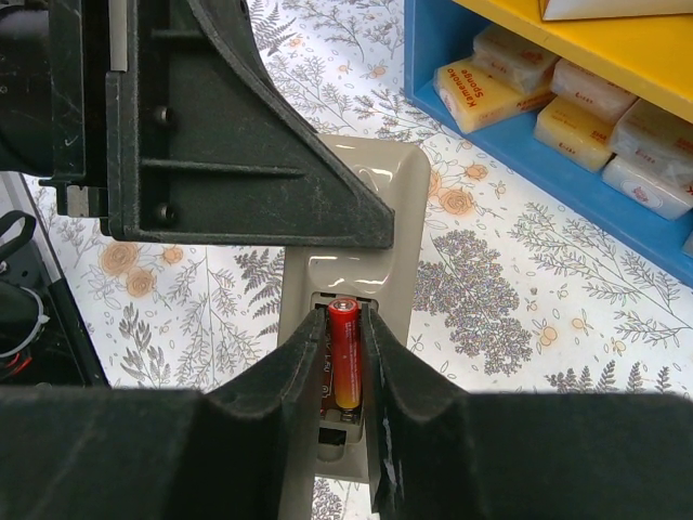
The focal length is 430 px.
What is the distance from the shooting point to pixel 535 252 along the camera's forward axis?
368mm

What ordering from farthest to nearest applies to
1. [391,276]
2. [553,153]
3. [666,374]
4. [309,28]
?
1. [309,28]
2. [553,153]
3. [666,374]
4. [391,276]

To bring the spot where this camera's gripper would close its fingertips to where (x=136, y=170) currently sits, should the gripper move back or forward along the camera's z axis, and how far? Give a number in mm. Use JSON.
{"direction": "back", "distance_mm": 27}

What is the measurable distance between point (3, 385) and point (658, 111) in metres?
0.59

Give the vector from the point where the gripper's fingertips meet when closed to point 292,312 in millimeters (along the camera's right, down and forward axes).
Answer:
(-18, -2, 6)

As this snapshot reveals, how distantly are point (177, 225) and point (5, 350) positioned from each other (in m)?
0.34

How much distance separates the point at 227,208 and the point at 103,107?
0.05m

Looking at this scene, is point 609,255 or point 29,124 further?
point 609,255

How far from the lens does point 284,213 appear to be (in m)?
0.14

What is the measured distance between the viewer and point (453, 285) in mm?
365

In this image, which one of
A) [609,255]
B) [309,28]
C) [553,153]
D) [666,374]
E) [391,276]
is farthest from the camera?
[309,28]

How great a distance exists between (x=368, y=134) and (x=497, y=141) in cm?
12.8

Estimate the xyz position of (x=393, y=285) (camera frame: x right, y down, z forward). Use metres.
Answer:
(0.016, 0.007, 0.149)

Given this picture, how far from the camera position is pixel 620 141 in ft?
1.11

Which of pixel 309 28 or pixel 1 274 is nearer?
pixel 1 274

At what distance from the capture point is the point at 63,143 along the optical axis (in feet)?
0.40

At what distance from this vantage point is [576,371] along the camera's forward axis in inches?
12.81

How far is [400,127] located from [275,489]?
0.42 m

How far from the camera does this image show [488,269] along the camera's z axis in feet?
1.20

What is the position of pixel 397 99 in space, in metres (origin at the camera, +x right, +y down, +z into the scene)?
(0.055, -0.178, 0.457)

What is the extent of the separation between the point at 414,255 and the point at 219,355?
0.27m

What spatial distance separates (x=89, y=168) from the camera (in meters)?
0.12

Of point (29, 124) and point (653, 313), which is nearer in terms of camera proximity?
point (29, 124)

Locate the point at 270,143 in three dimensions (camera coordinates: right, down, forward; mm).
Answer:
(-24, -38, 134)

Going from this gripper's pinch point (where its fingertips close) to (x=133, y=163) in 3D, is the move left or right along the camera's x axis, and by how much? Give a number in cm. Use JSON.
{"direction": "left", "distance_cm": 6.0}

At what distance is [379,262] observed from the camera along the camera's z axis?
0.15 m

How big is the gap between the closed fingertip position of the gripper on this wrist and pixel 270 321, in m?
0.23
